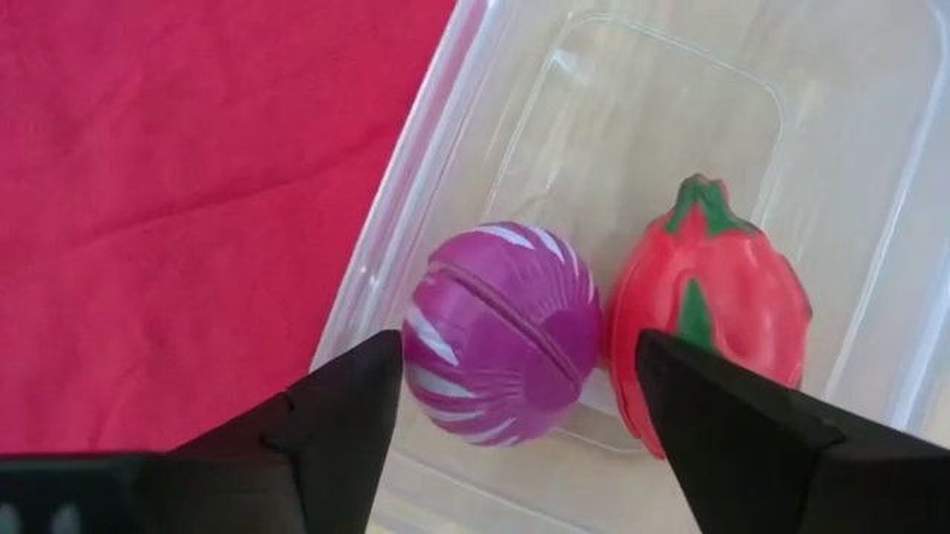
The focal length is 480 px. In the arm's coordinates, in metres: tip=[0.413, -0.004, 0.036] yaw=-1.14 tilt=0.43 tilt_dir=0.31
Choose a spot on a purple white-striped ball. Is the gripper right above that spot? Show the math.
Purple white-striped ball: pixel (503, 334)
Where the gripper would land: (523, 355)
Error right in the image ≈ -0.005 m
Error up in the image ≈ 0.006 m
Image right, in the arm's axes = (cos(yaw), sin(yaw)) = (cos(-1.14), sin(-1.14)) = (0.418, -0.909)
Image up, in the arm's axes = (-sin(yaw), cos(yaw)) = (0.909, 0.418)
Move = error right · image right + error up · image up = -0.005 · (0.418, -0.909) + 0.006 · (0.909, 0.418) = (0.003, 0.007) m
New position = tip + move = (0.413, -0.004) + (0.003, 0.007) = (0.416, 0.003) m
Length of the move = √(0.003² + 0.007²) = 0.008 m
Lined up (within 0.02 m)? 0.008 < 0.02, so yes
